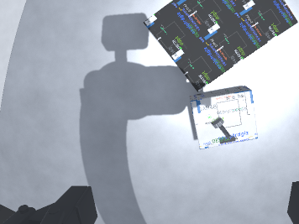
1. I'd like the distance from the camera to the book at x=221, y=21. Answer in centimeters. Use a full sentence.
From where the picture was taken, the book at x=221, y=21 is about 32 cm away.
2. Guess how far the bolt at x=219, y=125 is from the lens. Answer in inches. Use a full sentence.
From the lens, the bolt at x=219, y=125 is about 12 in away.
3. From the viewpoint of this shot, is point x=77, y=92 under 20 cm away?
No.
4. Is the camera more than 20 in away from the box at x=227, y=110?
No.
